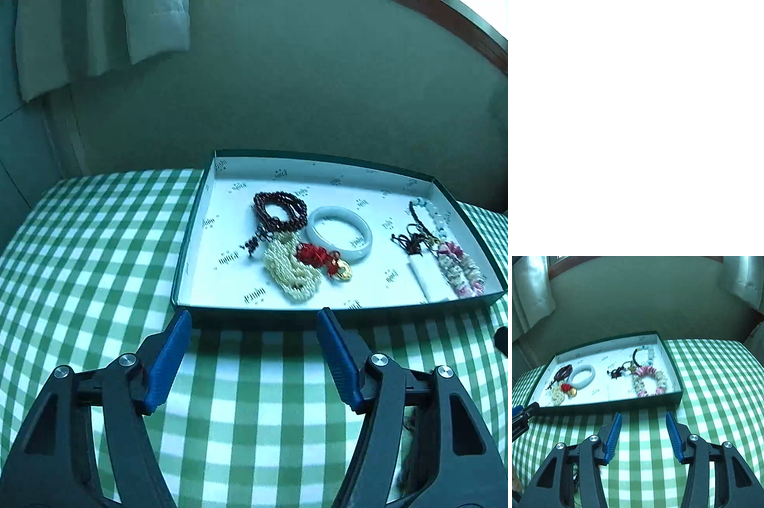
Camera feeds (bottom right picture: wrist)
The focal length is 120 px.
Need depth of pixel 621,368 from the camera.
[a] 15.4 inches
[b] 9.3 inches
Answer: [b]
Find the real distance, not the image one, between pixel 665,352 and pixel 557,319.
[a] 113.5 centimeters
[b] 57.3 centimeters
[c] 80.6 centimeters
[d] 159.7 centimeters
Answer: [b]
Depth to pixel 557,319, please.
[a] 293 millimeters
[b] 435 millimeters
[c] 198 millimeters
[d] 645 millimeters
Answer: [b]
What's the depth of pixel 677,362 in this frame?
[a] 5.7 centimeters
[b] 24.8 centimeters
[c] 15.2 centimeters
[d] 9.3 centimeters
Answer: [b]
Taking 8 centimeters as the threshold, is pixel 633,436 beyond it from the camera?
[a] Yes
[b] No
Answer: [a]
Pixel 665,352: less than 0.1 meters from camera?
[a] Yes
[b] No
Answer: [b]
